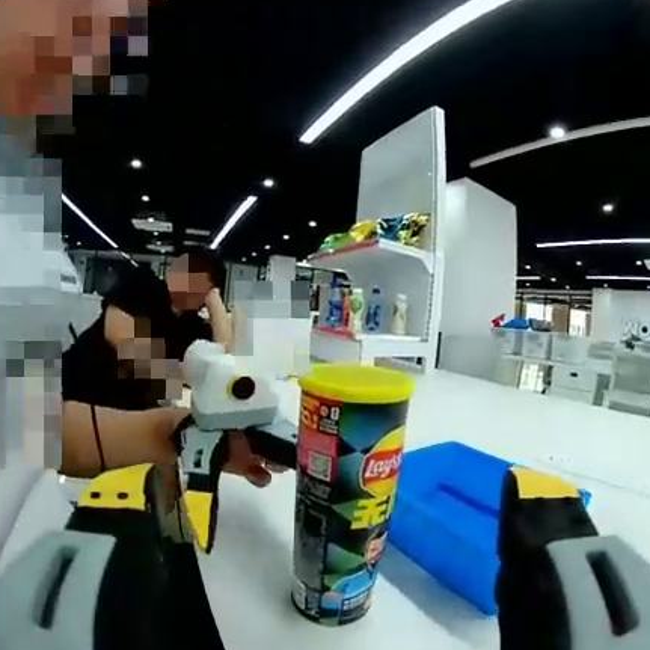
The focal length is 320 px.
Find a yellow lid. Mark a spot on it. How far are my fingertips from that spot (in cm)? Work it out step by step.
Where the fingertips would meet: pixel (362, 451), depth ≈ 12.8 cm
Yellow lid: pixel (347, 383), depth ≈ 16.6 cm
Ahead = object depth - fingertip depth = 16.6 - 12.8 = 3.8 cm
Right of the fingertips ≈ -0.5 cm
Down from the fingertips ≈ -2.2 cm
Distance = √(ahead² + right² + down²) = √(3.8² + (-0.5)² + (-2.2)²) = 4.4 cm
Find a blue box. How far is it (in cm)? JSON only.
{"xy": [445, 519], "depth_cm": 22.5}
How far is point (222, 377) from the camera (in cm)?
26.5
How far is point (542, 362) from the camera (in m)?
2.183
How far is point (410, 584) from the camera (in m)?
0.214
